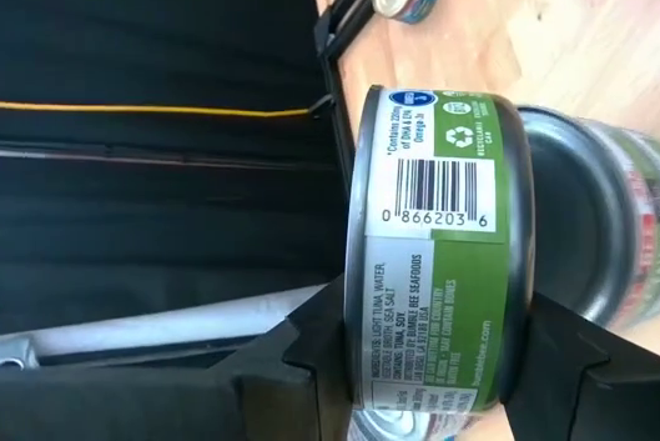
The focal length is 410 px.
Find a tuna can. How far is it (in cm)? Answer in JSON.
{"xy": [411, 11], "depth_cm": 50.2}
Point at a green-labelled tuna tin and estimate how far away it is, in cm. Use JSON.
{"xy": [441, 214], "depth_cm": 7.2}
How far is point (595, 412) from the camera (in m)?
0.06
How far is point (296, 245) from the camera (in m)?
1.51
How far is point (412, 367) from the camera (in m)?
0.08
